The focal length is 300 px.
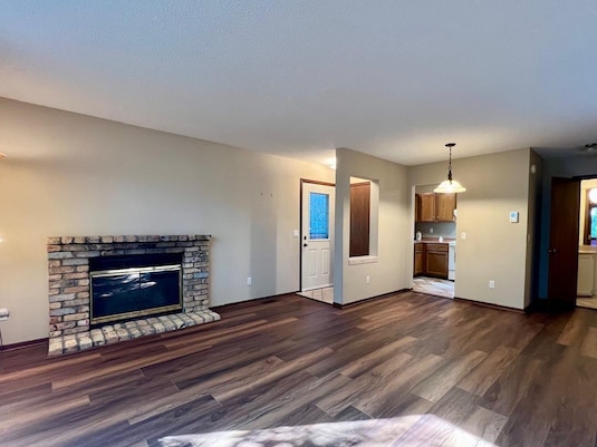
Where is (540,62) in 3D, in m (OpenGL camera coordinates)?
(1.80, 1.19, -2.26)

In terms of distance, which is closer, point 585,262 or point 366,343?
point 366,343

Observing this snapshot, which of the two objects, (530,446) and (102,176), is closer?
(530,446)

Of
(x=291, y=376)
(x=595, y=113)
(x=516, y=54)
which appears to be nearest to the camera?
(x=516, y=54)

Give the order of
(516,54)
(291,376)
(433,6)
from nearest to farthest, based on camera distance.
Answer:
(433,6), (516,54), (291,376)

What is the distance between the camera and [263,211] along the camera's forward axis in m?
5.31

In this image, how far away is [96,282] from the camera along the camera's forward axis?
144 inches

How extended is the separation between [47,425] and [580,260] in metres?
8.25

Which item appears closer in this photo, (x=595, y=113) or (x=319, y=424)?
(x=319, y=424)

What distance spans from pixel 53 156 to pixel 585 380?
19.0ft

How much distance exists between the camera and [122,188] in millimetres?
3890

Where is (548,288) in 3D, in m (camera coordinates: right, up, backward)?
(4.37, -1.14, -5.17)

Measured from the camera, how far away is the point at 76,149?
3.56 m

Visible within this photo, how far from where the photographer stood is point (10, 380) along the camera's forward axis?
2.54 m

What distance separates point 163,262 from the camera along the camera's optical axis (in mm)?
4203

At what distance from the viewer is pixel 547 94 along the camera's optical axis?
109 inches

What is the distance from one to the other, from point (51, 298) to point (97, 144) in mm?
1857

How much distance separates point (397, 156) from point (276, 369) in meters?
4.08

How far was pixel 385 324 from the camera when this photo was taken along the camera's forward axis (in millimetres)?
4041

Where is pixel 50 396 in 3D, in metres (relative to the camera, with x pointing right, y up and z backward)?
(-1.95, -1.37, -2.33)

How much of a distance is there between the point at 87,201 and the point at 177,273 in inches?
56.8

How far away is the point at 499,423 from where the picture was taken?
203 cm

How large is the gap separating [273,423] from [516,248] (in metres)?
4.60
